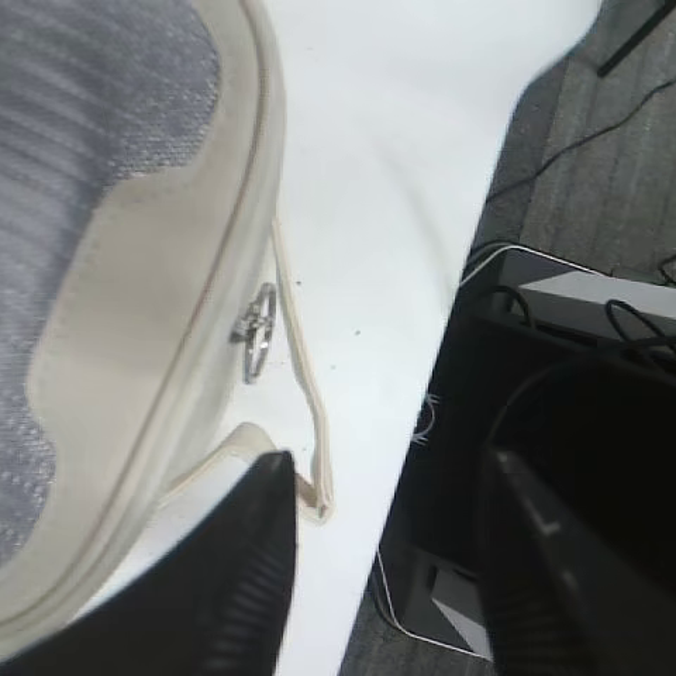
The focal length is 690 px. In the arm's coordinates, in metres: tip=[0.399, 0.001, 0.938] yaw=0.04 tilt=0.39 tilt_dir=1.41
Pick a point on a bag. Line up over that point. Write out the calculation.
Bag: pixel (44, 282)
Going straight down, the gripper lands at: (346, 402)
Error right in the picture ≈ -0.070 m
Error up in the picture ≈ 0.042 m
Picture right, in the arm's axes = (cos(yaw), sin(yaw)) = (cos(0.04), sin(0.04)) = (0.999, 0.040)
Picture up, in the arm's axes = (-sin(yaw), cos(yaw)) = (-0.040, 0.999)
Move = error right * picture right + error up * picture up = -0.070 * (0.999, 0.040) + 0.042 * (-0.040, 0.999) = (-0.072, 0.039) m
Goal = tip + move = (0.399, 0.001) + (-0.072, 0.039) = (0.327, 0.040) m
Distance to move = sqrt((-0.072)^2 + 0.039^2) = 0.082 m
Already lined up (within 0.02 m)? 0.082 >= 0.02, so no
